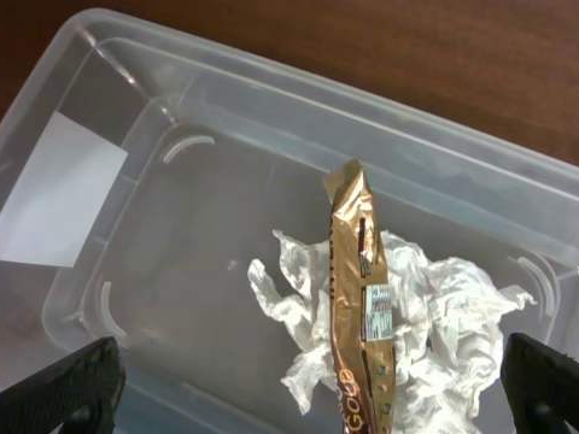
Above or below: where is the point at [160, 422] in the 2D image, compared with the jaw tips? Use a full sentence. In the 2D image, the point at [160, 422] is below the jaw tips.
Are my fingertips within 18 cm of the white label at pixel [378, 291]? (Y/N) Y
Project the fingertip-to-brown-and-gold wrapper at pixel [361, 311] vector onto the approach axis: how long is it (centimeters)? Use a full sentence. For the fingertips to be even with the brown-and-gold wrapper at pixel [361, 311], the arm must advance 9.6 cm.
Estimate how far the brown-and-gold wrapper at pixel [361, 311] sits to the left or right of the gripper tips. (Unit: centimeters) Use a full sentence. The left-right offset of the brown-and-gold wrapper at pixel [361, 311] with respect to the end effector is 2.5 cm right.
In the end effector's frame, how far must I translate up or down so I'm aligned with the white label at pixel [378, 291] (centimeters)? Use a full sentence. The gripper's vertical error to the white label at pixel [378, 291], expressed in its own frame, is 5.9 cm down.
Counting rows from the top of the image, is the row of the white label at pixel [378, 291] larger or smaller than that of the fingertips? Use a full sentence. The row number is smaller for the white label at pixel [378, 291].
